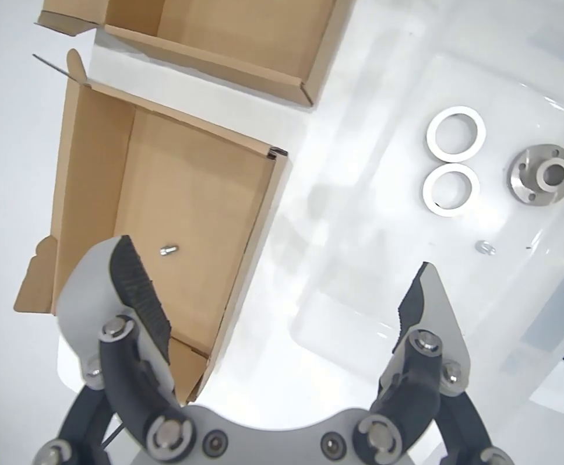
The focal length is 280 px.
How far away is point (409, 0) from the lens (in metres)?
0.26

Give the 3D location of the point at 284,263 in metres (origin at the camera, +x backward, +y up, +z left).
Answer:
(-0.335, -0.037, -0.003)

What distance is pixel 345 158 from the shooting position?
0.979ft

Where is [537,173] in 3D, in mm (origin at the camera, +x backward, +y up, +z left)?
(-240, 52, -224)

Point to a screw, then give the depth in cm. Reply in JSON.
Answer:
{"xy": [166, 251], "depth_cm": 36.4}

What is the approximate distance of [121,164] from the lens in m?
0.36

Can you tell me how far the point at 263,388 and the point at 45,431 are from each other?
241.2cm

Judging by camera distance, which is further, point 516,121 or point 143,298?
point 516,121

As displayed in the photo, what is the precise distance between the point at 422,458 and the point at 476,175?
1.179 feet

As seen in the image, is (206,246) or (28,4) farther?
(28,4)

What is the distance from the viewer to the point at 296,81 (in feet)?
0.75

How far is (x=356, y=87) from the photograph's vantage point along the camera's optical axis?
0.28 m

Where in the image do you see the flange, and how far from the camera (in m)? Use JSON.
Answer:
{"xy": [541, 173], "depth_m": 0.239}

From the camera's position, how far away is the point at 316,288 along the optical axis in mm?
331

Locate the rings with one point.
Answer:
(457,136)

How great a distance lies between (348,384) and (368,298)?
122 millimetres

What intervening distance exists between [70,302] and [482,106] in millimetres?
340

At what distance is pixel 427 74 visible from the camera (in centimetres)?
26.7

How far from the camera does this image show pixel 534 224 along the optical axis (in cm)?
26.6

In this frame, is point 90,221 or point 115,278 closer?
point 115,278
